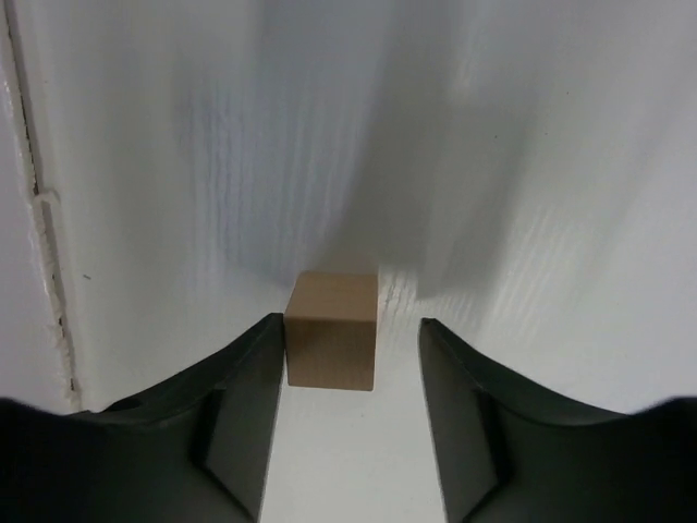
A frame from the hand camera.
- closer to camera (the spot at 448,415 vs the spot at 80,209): The spot at 448,415
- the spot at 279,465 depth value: 0.21 m
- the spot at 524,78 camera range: 0.12 m
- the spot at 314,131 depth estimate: 0.13 m
